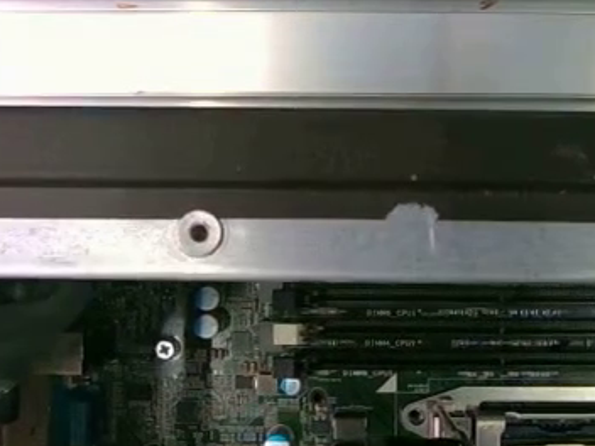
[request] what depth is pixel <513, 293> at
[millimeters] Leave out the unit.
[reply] 212
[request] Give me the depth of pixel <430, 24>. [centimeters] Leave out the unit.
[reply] 24.6
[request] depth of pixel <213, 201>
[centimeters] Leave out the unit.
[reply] 7.4
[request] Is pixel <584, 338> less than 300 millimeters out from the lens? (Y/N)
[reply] Y.
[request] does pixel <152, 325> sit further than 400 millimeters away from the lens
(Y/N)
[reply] N.
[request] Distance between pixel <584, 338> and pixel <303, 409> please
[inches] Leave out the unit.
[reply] 3.7
